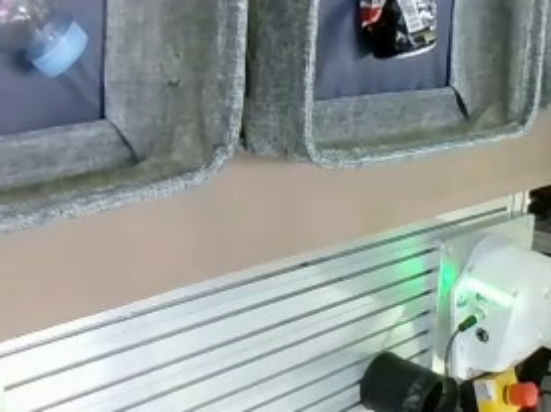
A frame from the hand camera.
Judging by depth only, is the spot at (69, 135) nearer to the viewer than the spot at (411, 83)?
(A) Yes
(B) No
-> (A) Yes
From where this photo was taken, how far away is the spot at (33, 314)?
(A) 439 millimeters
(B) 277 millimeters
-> (A) 439 millimeters
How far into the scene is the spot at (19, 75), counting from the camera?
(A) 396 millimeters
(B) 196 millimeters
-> (A) 396 millimeters
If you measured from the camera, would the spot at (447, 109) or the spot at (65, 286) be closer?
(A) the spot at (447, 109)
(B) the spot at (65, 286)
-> (B) the spot at (65, 286)
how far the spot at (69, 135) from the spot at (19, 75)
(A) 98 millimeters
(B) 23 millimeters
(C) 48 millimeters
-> (C) 48 millimeters
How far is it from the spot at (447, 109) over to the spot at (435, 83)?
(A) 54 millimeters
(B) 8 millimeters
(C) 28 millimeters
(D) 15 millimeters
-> (C) 28 millimeters
